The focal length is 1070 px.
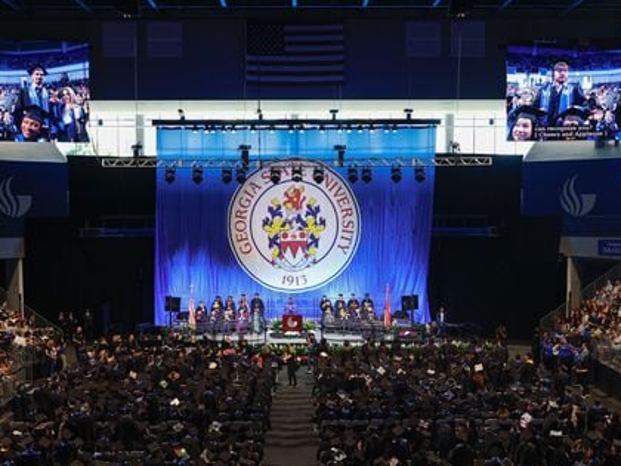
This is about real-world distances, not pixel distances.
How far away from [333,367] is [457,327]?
13074 millimetres

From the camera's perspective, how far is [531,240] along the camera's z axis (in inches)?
1655

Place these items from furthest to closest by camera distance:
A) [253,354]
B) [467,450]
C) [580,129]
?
1. [580,129]
2. [253,354]
3. [467,450]

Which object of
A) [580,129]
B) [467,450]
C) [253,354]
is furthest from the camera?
[580,129]

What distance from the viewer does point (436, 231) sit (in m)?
41.0

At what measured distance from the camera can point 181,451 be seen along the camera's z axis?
17.4 metres

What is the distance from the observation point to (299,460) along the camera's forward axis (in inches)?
859

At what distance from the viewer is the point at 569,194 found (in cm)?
3977

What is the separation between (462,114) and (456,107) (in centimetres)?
73

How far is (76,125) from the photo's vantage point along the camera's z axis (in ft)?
128

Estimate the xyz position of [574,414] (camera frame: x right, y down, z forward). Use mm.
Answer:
(5626, 3876, 22634)

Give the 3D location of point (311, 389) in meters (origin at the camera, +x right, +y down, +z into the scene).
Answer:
(0.02, 4.57, 31.00)

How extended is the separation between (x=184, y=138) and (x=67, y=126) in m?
4.26

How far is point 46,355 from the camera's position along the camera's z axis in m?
31.1

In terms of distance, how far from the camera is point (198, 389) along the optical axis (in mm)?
23472

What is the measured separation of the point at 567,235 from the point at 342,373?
1599 centimetres

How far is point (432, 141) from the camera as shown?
39.2 m

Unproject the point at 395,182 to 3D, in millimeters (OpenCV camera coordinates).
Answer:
(3147, -1856, 39608)

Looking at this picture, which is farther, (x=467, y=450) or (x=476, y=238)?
(x=476, y=238)

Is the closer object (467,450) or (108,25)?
(467,450)

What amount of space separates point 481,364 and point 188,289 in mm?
14366

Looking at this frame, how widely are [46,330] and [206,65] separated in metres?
12.8
